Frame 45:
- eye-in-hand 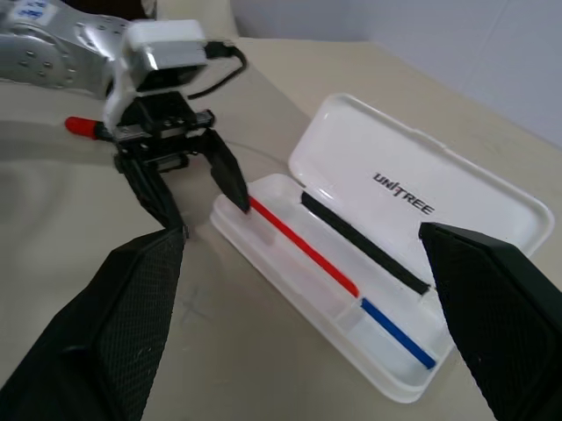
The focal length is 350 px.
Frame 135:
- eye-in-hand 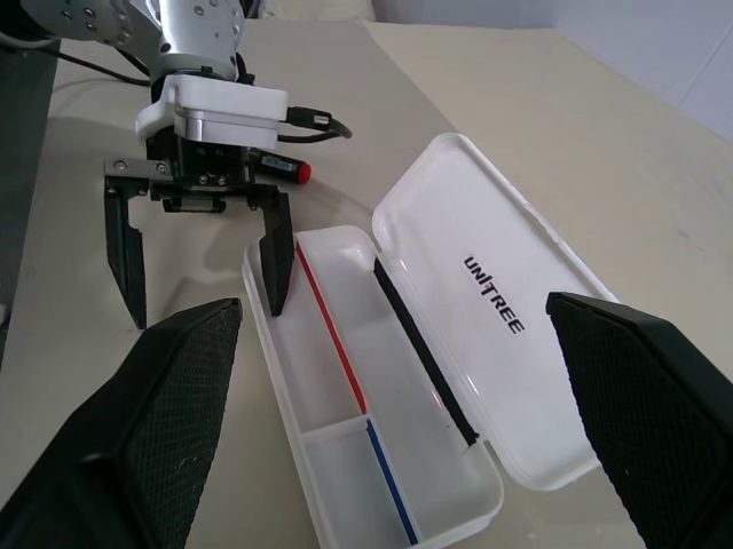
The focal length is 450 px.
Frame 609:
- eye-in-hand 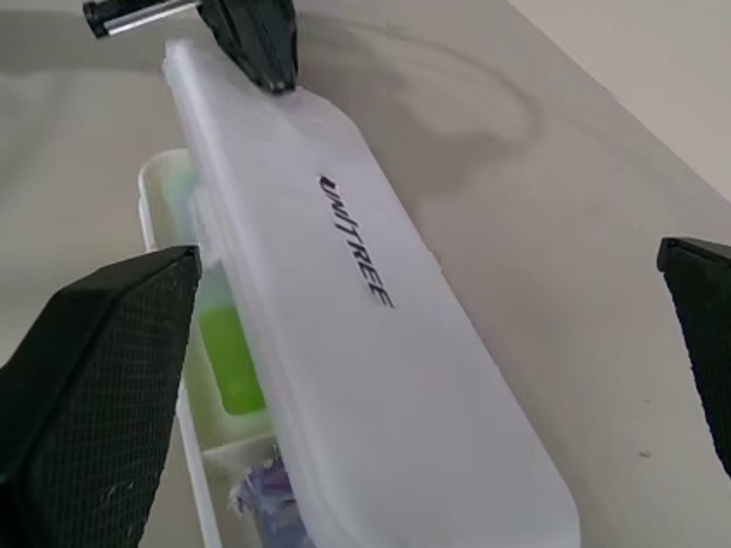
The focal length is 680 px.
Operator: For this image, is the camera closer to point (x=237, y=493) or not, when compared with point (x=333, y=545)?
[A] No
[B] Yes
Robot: A
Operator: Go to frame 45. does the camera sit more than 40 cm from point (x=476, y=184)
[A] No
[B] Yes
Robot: A
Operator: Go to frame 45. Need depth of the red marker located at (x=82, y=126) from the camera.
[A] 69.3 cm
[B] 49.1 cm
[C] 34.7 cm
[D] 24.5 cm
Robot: C
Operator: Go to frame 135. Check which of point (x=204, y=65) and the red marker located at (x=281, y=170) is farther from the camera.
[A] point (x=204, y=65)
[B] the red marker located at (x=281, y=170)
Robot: B
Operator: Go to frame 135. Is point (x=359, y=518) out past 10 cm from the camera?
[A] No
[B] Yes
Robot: B
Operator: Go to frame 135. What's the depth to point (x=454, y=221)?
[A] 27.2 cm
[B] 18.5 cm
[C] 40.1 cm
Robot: A
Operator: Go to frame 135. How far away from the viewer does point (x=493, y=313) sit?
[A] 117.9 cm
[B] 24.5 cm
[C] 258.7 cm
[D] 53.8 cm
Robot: B
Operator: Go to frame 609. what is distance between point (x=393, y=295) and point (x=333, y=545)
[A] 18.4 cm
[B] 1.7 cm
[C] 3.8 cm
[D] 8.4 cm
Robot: D
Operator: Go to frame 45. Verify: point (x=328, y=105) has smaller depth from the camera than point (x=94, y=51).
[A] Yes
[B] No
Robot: B
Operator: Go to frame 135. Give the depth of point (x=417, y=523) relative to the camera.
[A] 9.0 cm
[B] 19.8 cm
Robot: B
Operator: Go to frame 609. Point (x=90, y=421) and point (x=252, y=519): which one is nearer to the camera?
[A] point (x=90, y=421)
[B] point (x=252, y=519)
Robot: A
